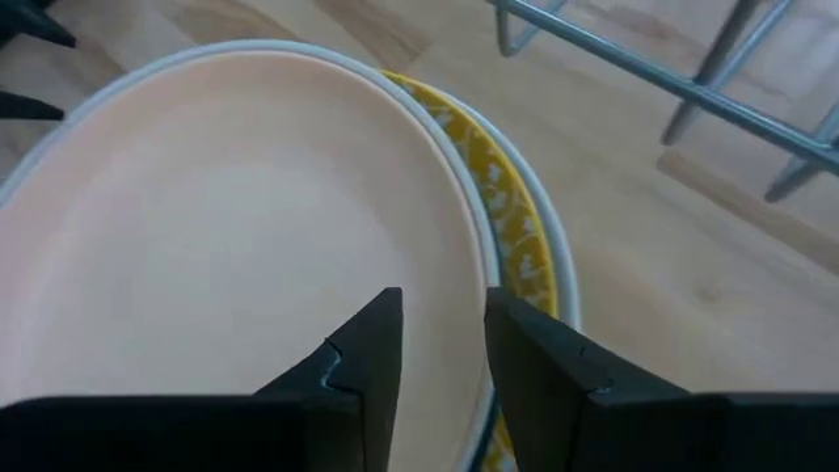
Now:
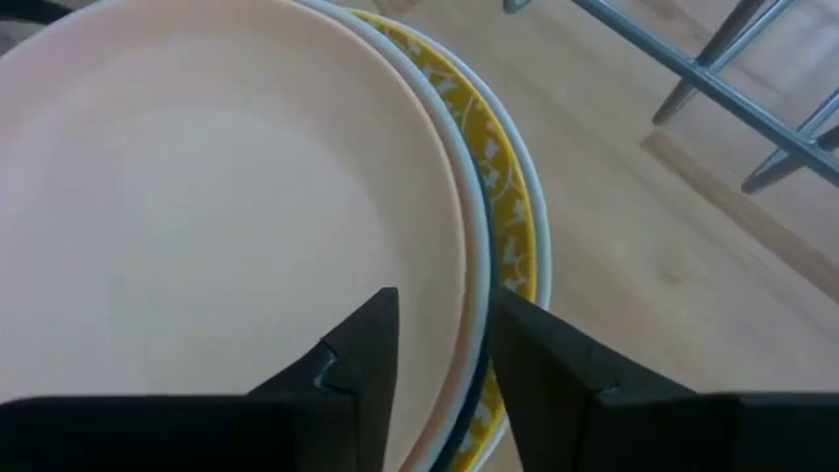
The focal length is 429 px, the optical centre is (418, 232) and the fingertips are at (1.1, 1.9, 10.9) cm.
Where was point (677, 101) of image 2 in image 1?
[683, 121]
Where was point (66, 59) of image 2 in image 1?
[104, 141]
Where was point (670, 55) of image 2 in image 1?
[667, 79]
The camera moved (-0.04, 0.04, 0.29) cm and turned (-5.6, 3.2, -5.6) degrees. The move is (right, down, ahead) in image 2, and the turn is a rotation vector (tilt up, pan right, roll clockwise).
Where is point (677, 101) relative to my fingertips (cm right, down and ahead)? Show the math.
Match in image 1: (683, 121)
Lens distortion: small
With the camera's turn undone = (683, 121) rotated by (5.6, -3.2, 5.6) degrees = (669, 105)
Shift in x = 669 − 677 = -8 px, too small to triangulate
Depth ≈ 18.4 cm
Right of the camera = (x − centre x) × depth / focal length = (677 − 418) × 18.4 / 429 = 11.1 cm
Down from the camera = (y − centre y) × depth / focal length = (101 − 232) × 18.4 / 429 = -5.6 cm
From the fingertips = (right, down, depth) − fingertips = (11.1, -5.6, 18.4) − (1.1, 1.9, 10.9) = (10.0, -7.5, 7.5) cm
Between the fingers? no
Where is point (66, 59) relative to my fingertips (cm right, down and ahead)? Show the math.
Match in image 1: (104, 141)
Lens distortion: small
With the camera's turn undone = (104, 141) rotated by (5.6, -3.2, 5.6) degrees = (69, 57)
Shift in x = 69 − 66 = 3 px, too small to triangulate
Depth ≈ 14.7 cm
Right of the camera ≈ -12.2 cm
Down from the camera ≈ -6.0 cm
From the fingertips = (right, down, depth) − fingertips = (-12.2, -6.0, 14.7) − (1.1, 1.9, 10.9) = (-13.3, -7.9, 3.8) cm
Between the fingers? no
